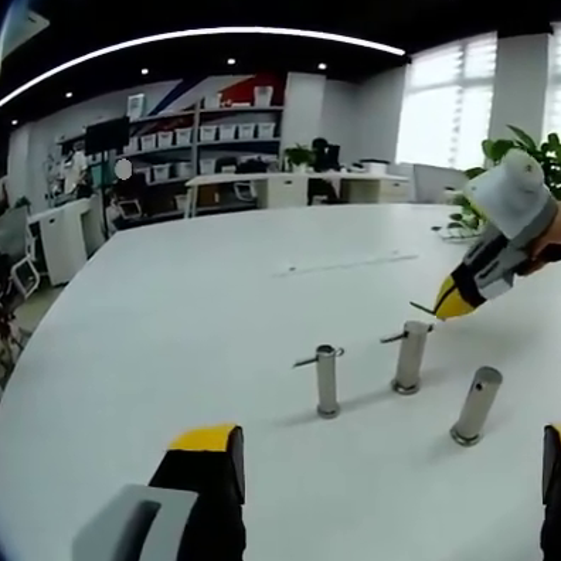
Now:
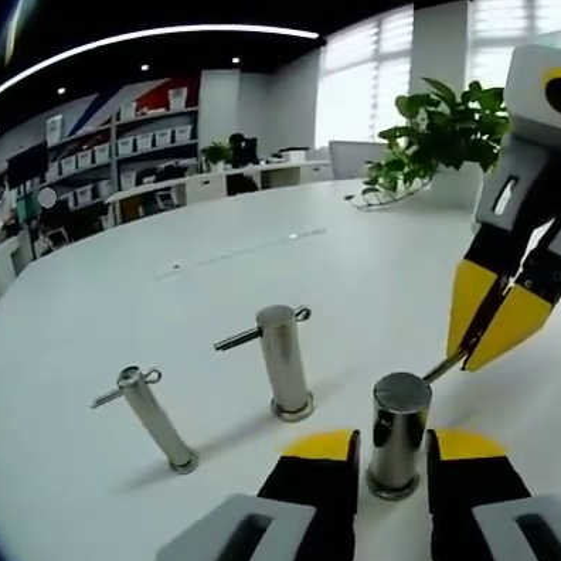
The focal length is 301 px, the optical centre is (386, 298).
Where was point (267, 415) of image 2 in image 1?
[387, 388]
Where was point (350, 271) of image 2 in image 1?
hidden
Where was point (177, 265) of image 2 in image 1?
[292, 268]
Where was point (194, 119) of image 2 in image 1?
[278, 118]
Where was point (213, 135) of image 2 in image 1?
[296, 136]
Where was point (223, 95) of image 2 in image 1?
[308, 99]
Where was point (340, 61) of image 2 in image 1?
[425, 81]
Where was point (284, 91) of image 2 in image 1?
[368, 103]
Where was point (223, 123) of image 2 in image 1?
[306, 126]
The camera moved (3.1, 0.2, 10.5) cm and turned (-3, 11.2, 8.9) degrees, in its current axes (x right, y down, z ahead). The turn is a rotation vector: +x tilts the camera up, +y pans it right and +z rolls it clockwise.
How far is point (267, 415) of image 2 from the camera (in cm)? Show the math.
In image 1: (387, 388)
Lens distortion: too large to triangulate
Depth by eye ≈ 15.7 cm
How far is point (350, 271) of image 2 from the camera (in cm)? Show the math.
In image 1: hidden, so can't triangulate
Depth by eye ≈ 34.6 cm
